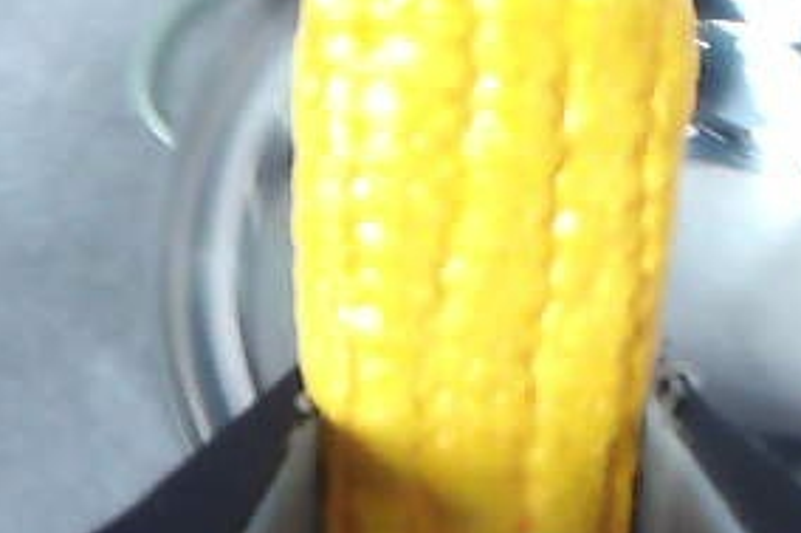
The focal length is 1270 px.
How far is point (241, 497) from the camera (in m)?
0.099
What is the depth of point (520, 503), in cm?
11.4
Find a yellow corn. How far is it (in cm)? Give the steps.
Pixel: (489, 187)
Endpoints: (295, 202), (670, 215)
Apparent size = sqrt((670 - 295)^2 + (215 - 202)^2) = 375 px
Actual size ≈ 3.3 cm
Depth = focal length * actual size / apparent size = 1270 * 3.3 / 375 = 11.2 cm
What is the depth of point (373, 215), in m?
0.109
